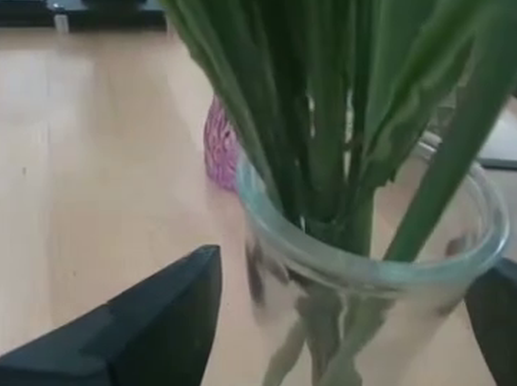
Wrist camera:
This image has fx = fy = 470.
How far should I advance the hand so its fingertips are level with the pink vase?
About 18.2 centimetres.
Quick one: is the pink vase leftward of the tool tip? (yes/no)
Yes.
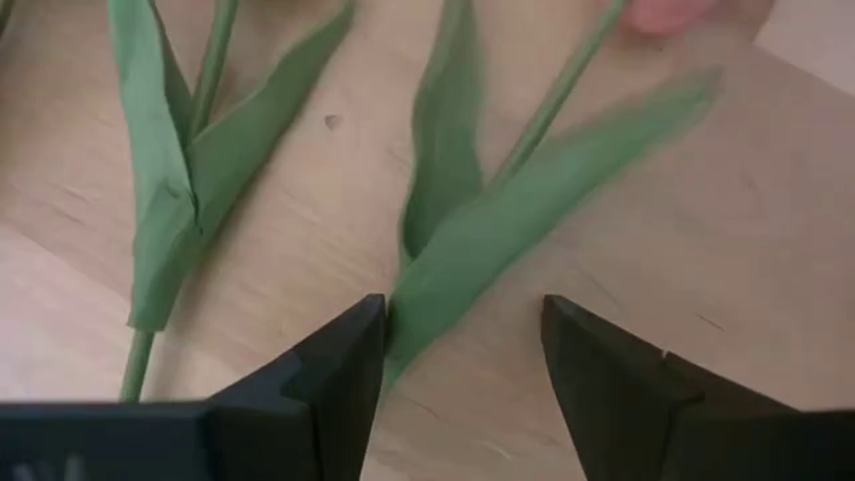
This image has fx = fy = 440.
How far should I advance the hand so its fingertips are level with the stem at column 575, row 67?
About 1.9 centimetres.
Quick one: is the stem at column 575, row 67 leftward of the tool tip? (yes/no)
No.
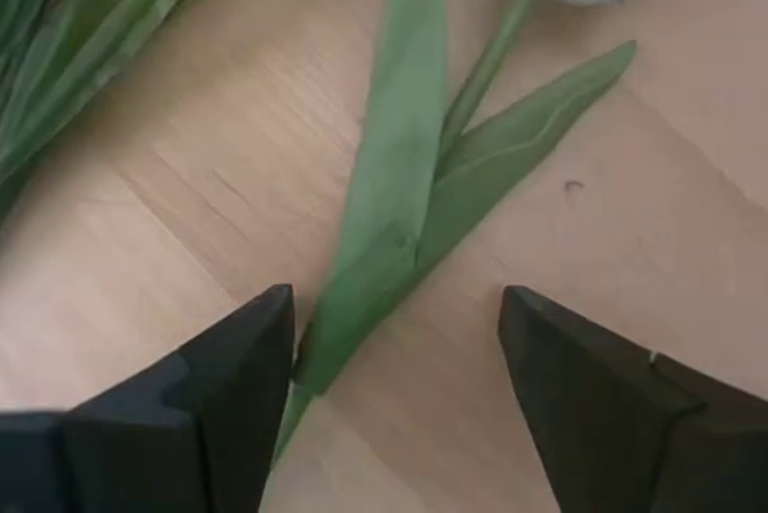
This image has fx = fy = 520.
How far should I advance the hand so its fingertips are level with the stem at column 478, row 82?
About 1.4 centimetres.
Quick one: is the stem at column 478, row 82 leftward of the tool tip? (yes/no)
No.
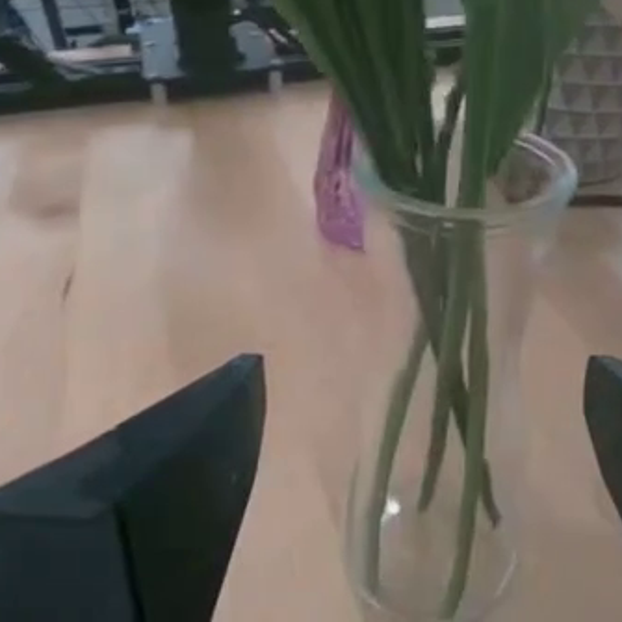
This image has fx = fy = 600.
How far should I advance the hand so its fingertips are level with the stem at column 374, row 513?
About 7.8 centimetres.
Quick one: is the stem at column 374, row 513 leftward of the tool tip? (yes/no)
Yes.
